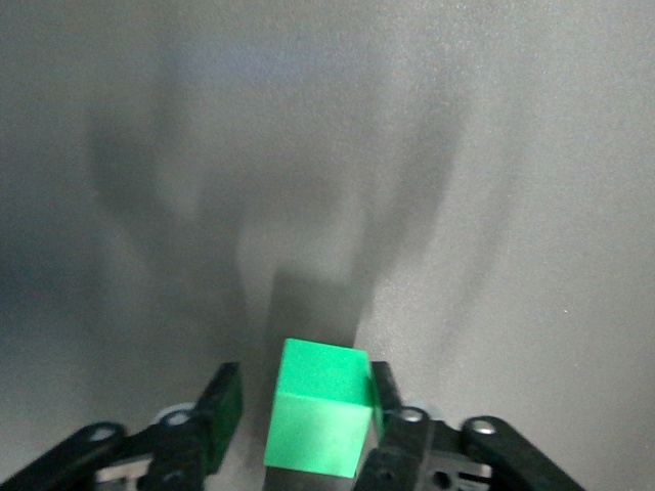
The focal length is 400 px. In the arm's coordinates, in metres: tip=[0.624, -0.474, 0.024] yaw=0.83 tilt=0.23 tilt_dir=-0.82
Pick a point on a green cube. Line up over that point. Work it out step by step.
Green cube: pixel (318, 406)
Going straight down, the gripper lands at: (305, 399)
Offset right in the image ≈ 0.006 m
Offset up in the image ≈ 0.010 m
Image right, in the arm's axes = (cos(yaw), sin(yaw)) = (cos(0.83), sin(0.83)) = (0.675, 0.738)
Image up, in the arm's axes = (-sin(yaw), cos(yaw)) = (-0.738, 0.675)
Move = offset right × image right + offset up × image up = 0.006 × (0.675, 0.738) + 0.010 × (-0.738, 0.675) = (-0.003, 0.011) m
Target = tip + move = (0.624, -0.474) + (-0.003, 0.011) = (0.621, -0.463) m
Length of the move = √((-0.003)² + 0.011²) = 0.011 m
Lined up to begin with (within 0.02 m)? 0.011 < 0.02, so yes
